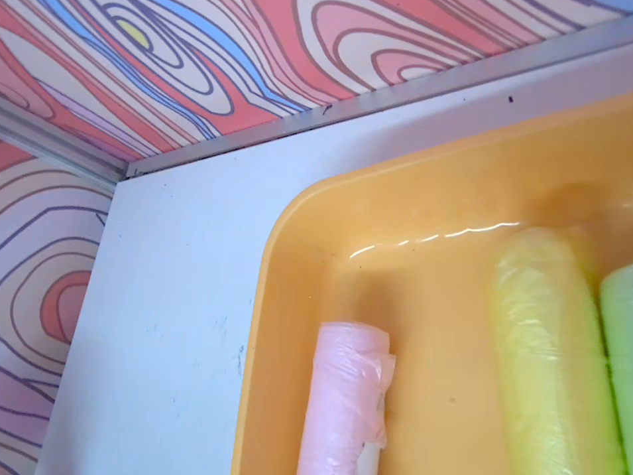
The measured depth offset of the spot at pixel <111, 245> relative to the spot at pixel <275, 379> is 12.0 inches.
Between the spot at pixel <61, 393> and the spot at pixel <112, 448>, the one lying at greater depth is the spot at pixel <61, 393>.
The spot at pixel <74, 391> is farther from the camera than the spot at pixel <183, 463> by 5.7 inches.
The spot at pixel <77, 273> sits 25.5 inches from the camera.
